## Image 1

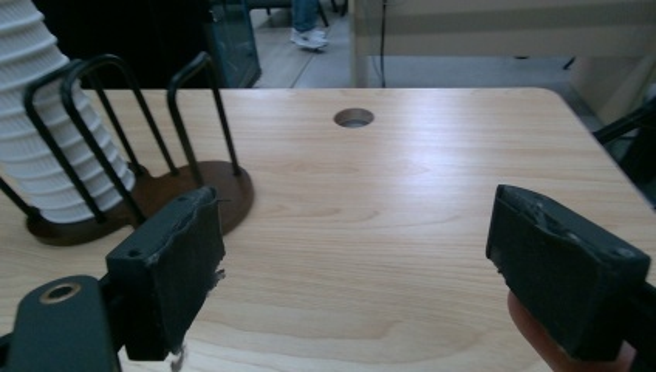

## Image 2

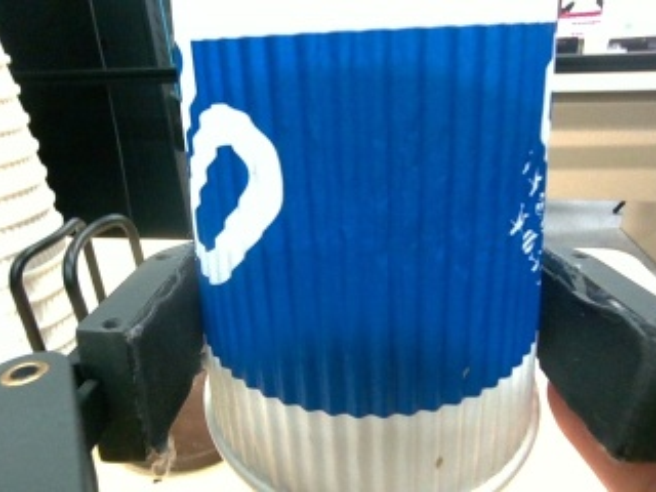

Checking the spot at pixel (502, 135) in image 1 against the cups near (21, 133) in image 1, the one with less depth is the cups near (21, 133) in image 1.
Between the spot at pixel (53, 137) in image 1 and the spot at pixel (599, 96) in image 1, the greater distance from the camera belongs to the spot at pixel (599, 96) in image 1.
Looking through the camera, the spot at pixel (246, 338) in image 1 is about twenty-one centimetres away.
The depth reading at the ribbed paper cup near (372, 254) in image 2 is six centimetres.
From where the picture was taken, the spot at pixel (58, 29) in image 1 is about one hundred twelve centimetres away.
